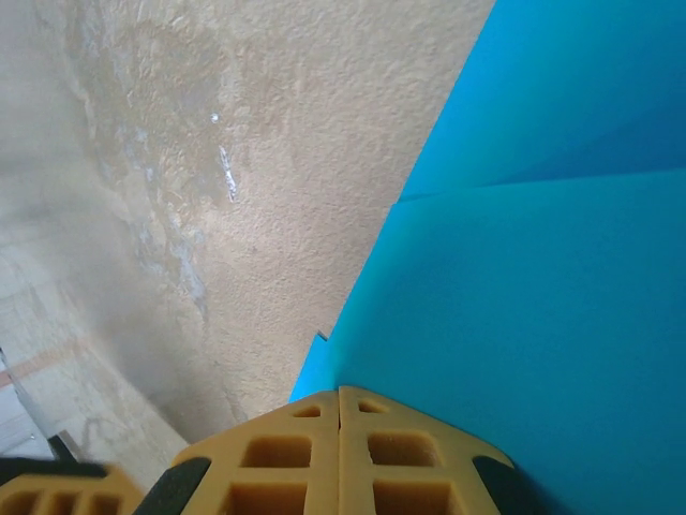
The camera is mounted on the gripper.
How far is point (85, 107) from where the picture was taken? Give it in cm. 13.2 centimeters
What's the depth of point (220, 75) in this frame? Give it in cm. 8.5 centimeters
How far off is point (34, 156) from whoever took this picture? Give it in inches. 7.2 inches
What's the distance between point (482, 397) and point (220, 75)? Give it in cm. 7.7 centimeters
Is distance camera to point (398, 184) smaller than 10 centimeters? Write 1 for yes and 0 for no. 1
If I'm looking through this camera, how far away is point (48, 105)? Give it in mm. 152 millimeters
